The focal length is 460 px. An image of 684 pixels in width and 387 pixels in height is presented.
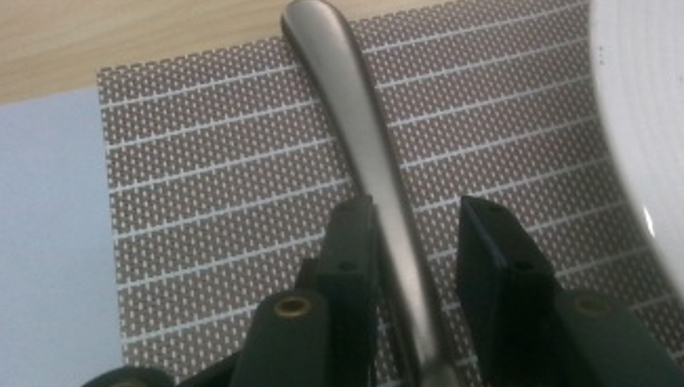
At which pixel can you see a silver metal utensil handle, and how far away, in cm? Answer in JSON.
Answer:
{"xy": [348, 80], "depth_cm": 12.5}

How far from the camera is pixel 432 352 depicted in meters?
0.099

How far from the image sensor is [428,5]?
0.454ft

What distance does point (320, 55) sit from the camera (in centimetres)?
12.8

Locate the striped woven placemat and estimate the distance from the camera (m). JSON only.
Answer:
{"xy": [211, 165], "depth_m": 0.122}

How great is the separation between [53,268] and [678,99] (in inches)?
5.78

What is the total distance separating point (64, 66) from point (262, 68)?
0.060 meters

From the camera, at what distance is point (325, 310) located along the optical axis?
6.7 cm

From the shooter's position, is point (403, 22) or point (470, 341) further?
point (403, 22)

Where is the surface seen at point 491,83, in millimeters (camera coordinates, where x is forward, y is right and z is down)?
(127, 42, -31)

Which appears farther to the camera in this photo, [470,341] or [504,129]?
[504,129]

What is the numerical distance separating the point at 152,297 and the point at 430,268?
0.216ft

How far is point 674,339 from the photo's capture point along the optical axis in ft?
0.330

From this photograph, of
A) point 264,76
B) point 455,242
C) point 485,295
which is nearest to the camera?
point 485,295

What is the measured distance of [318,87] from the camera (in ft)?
0.413

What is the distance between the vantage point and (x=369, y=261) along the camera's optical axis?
75mm

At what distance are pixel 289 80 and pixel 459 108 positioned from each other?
0.157ft

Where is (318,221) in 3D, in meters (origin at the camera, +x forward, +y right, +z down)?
(0.115, -0.006, 0.007)

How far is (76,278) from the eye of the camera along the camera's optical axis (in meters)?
0.113
